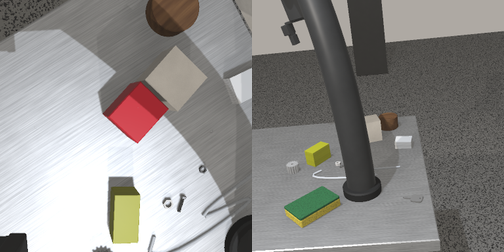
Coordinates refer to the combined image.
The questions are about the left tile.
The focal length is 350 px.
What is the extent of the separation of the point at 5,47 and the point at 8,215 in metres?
0.210

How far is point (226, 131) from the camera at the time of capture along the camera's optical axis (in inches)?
19.34

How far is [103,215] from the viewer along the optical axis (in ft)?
1.550

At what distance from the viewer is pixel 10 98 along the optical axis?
442 mm

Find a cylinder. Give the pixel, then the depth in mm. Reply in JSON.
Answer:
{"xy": [172, 9], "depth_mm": 426}

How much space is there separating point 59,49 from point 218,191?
11.54 inches

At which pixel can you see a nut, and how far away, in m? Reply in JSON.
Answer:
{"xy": [200, 169], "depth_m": 0.484}

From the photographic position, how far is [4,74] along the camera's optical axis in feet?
1.437

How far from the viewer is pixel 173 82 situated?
0.408 m

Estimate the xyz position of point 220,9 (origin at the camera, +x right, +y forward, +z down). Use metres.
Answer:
(0.129, 0.475, -0.160)

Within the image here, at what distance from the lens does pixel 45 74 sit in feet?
1.463

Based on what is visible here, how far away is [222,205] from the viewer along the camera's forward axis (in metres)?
0.500

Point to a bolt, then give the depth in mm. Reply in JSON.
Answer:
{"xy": [181, 202], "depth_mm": 483}

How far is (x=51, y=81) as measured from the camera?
0.448 metres

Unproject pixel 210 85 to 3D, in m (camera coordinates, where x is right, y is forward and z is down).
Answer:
(0.117, 0.482, -0.057)

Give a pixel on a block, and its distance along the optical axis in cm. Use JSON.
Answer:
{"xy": [135, 111], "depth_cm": 39.6}
